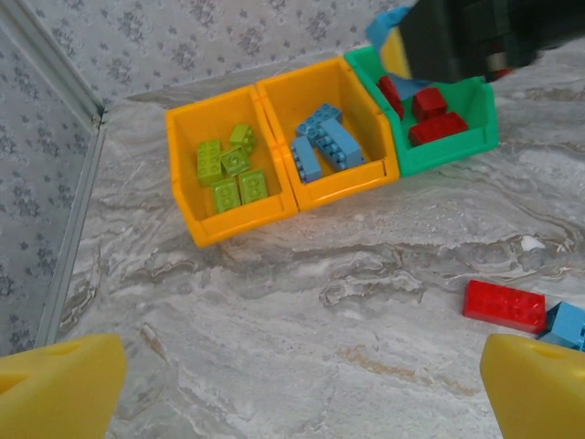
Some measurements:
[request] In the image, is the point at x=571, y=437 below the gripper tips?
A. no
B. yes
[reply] B
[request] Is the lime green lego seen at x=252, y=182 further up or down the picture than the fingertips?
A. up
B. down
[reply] A
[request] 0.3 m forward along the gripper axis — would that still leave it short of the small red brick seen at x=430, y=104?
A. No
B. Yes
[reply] B
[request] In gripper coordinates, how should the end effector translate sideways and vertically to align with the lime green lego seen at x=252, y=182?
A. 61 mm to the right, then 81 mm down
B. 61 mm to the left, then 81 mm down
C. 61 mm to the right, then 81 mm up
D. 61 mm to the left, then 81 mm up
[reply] B
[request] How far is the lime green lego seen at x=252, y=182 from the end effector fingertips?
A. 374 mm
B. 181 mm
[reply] A
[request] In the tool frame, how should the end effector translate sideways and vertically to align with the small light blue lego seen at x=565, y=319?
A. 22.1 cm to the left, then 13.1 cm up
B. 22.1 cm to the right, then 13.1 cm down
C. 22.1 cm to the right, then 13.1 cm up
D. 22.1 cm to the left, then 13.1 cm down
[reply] B
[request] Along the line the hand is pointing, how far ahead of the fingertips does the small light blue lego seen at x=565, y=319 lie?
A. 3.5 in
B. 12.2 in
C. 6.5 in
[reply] C
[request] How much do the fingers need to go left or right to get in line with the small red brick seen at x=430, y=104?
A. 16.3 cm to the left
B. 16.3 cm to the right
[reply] B
